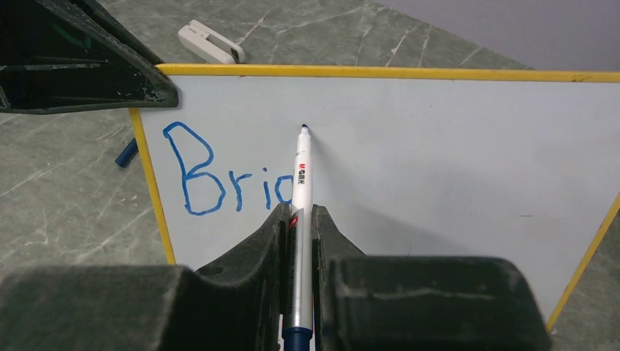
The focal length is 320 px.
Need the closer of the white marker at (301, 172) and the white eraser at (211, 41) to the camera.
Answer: white marker
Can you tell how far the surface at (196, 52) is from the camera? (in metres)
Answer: 0.485
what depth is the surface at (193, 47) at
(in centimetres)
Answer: 48.0
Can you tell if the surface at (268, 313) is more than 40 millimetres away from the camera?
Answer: yes
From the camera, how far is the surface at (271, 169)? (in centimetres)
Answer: 21.8
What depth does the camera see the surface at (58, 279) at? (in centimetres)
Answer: 3.5
